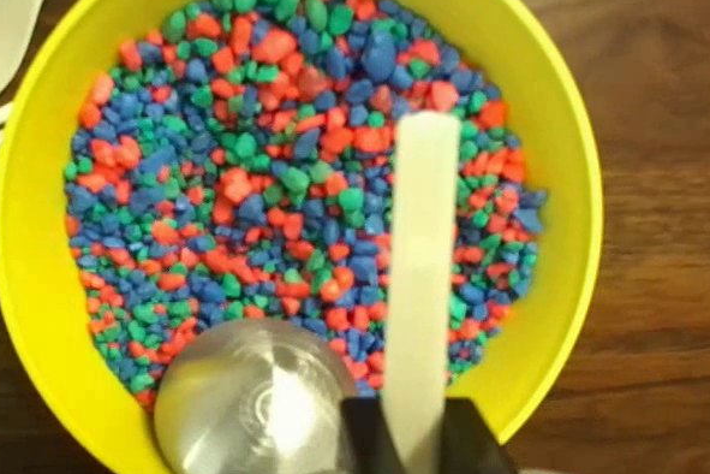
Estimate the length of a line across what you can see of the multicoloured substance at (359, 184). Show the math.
True span ≈ 14.2 cm
Edge pixels: (67, 199), (524, 176)
Span in the image = √((524 − 67)² + (199 − 176)²) = 458 px
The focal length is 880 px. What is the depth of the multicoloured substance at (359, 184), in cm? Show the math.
Depth = focal length × true span / span in the image = 880 × 14.2 / 458 = 27.3 cm
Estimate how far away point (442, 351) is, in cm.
16.0
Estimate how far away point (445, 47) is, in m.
0.265
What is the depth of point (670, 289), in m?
0.335
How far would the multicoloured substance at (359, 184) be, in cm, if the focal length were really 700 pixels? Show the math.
Depth = focal length × true span / span in the image = 700 × 14.2 / 458 = 21.7 cm
